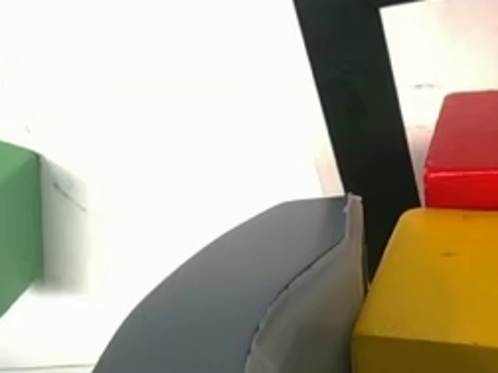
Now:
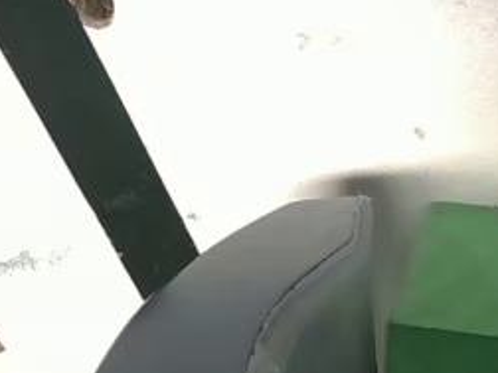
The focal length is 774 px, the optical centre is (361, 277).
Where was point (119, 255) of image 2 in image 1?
out of view
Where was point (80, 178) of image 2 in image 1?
out of view
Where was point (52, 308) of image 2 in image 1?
out of view
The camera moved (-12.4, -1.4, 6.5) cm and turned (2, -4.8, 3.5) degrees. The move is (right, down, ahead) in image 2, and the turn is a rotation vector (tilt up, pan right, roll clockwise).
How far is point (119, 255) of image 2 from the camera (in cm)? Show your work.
In image 1: out of view, so can't triangulate
Estimated depth ≈ 17.2 cm
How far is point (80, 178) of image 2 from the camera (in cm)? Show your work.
In image 1: out of view, so can't triangulate
Estimated depth ≈ 16.3 cm
